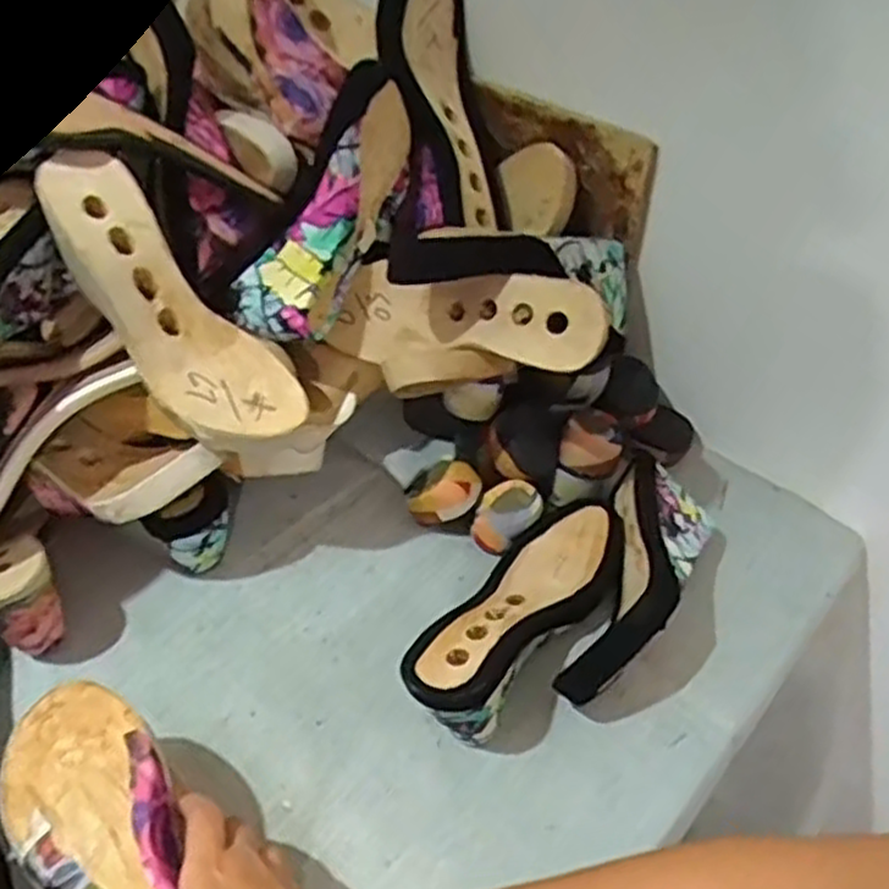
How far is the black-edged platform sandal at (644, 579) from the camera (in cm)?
62.2
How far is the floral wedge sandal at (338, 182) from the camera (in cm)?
63.6
